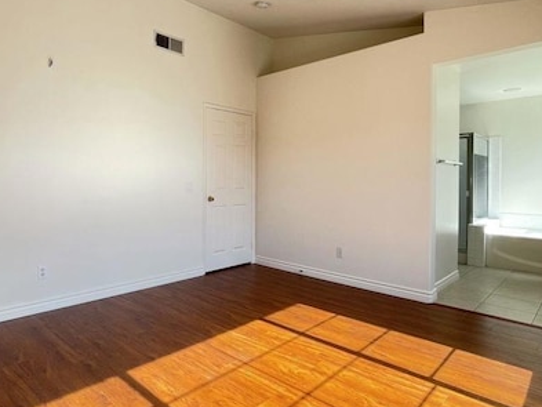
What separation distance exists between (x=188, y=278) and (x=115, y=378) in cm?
225

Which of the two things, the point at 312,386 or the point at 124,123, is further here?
the point at 124,123

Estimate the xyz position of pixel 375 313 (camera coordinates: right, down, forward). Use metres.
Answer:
(0.95, 1.00, 3.68)

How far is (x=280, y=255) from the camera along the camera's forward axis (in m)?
5.26

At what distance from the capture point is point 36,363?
8.22 ft

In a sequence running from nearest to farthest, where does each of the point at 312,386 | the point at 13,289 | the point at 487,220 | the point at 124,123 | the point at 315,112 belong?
the point at 312,386, the point at 13,289, the point at 124,123, the point at 315,112, the point at 487,220

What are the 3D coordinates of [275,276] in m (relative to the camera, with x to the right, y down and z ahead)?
(0.03, 0.90, 4.89)

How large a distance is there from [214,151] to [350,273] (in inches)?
88.0

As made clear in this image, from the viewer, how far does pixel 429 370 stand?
2.64m

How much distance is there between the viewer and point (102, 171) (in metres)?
3.69

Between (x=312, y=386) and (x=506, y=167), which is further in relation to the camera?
(x=506, y=167)

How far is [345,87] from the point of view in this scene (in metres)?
4.45

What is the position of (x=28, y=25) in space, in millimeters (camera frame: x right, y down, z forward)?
(-2082, -1526, 3029)

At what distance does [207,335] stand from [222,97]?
3.02 m

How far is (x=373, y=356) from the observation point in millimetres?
2813

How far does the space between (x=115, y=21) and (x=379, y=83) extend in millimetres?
2844

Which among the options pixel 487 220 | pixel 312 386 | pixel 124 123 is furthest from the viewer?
pixel 487 220

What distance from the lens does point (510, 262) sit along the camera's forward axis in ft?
18.2

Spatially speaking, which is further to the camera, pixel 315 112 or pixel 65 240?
pixel 315 112

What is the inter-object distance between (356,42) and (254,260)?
10.6 ft

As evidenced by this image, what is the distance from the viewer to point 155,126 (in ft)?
13.5

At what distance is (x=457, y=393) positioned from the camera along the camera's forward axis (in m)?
2.37

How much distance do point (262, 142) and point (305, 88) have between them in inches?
38.6
